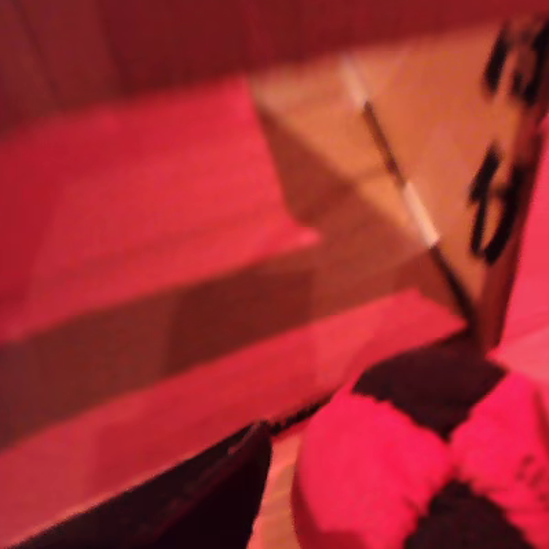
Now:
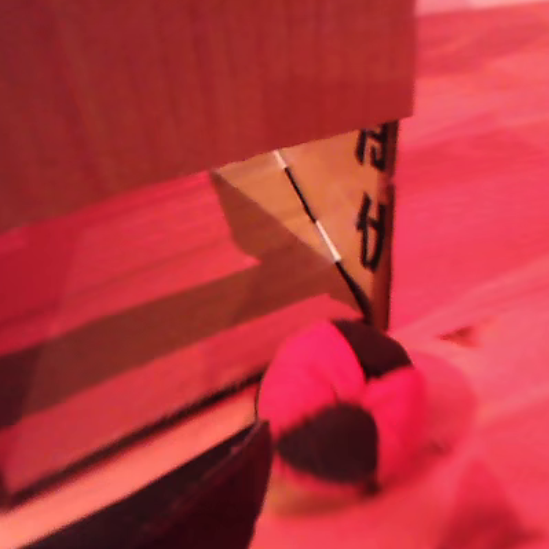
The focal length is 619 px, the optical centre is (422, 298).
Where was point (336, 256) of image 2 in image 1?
[432, 237]
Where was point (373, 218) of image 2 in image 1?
[502, 183]
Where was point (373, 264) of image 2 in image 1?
[491, 254]
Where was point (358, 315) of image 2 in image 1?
[458, 325]
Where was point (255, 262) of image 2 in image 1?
[314, 242]
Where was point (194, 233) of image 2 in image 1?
[230, 195]
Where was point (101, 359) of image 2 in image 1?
[84, 380]
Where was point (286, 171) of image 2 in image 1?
[367, 109]
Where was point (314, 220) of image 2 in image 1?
[403, 183]
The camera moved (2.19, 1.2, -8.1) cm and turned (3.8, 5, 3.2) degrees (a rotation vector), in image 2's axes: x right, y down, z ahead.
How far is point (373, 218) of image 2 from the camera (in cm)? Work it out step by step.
Same point in image 1: (502, 183)
Lens distortion: small
Without the rotation = (502, 183) rotated by (-3.8, -5, -3.2) degrees = (442, 223)
Shift in x = 442 − 373 = 69 px
Pixels from centre = 442 − 422 = 20 px
Depth = (focal length × move right − pixels from centre × move ahead) ÷ shift = (619 × 2.19 − 20 × (-8.1)) ÷ 69 = (1355.61 − (-162)) ÷ 69 = 1517.61 ÷ 69 = 22.0 cm
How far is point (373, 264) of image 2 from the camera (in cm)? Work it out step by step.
Same point in image 1: (491, 254)
Lens distortion: small
Without the rotation = (491, 254) rotated by (-3.8, -5, -3.2) degrees = (435, 293)
Shift in x = 435 − 373 = 62 px
Pixels from centre = 435 − 422 = 13 px
Depth = (focal length × move right − pixels from centre × move ahead) ÷ shift = (619 × 2.19 − 13 × (-8.1)) ÷ 62 = (1355.61 − (-105.3)) ÷ 62 = 1460.91 ÷ 62 = 23.6 cm
